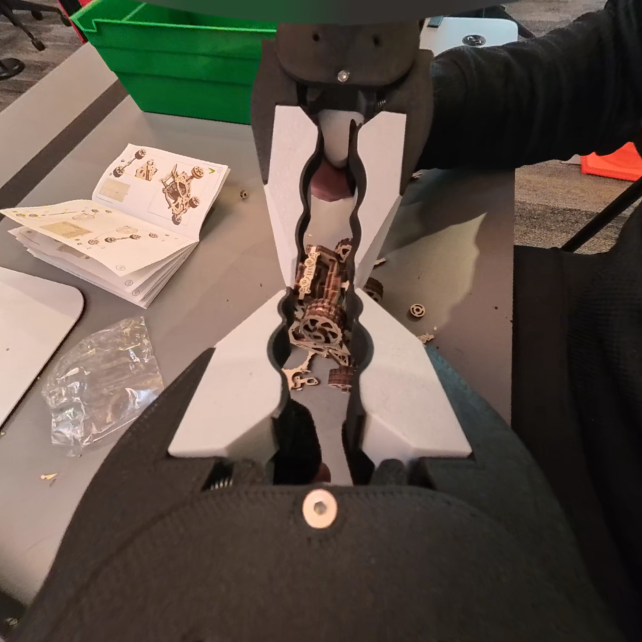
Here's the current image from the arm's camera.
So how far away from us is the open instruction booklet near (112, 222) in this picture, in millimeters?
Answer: 286
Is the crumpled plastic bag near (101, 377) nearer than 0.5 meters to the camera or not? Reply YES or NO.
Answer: YES
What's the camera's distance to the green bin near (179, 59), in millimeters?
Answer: 318
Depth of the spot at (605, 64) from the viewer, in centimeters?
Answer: 22
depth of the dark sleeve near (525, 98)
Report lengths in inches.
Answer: 9
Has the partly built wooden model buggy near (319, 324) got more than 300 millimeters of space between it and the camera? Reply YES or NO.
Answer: NO
